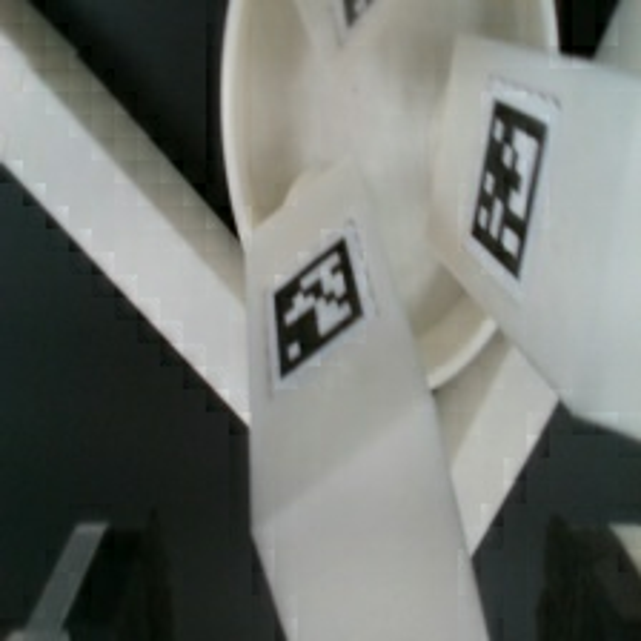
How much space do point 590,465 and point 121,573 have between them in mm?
189

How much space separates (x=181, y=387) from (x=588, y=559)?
15.3 cm

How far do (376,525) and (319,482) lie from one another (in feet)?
0.039

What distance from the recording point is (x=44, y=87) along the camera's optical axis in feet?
0.445

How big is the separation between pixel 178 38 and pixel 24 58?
0.156 feet

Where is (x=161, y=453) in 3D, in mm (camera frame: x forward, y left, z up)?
(193, 70, -33)

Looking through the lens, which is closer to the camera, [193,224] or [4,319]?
[193,224]

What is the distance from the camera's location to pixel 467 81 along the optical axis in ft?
0.406

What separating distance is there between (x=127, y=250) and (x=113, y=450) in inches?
2.77

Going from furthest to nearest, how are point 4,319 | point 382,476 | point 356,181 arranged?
point 4,319 > point 356,181 > point 382,476

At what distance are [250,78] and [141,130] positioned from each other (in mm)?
49

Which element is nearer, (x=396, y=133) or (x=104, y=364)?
(x=396, y=133)

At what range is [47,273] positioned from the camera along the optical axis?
0.178 meters

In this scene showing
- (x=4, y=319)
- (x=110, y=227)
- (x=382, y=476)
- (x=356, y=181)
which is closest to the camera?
(x=382, y=476)

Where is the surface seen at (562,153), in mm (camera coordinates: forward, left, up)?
(92, -48, 18)

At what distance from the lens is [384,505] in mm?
82

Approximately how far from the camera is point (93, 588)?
0.069m

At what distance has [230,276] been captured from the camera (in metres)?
0.154

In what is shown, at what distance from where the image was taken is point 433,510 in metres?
0.083

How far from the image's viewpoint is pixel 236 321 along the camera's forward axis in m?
0.150

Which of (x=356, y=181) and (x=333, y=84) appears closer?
(x=356, y=181)

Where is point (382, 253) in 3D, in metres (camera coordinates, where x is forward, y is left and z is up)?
(0.104, -0.013, 0.008)

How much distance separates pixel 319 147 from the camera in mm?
159
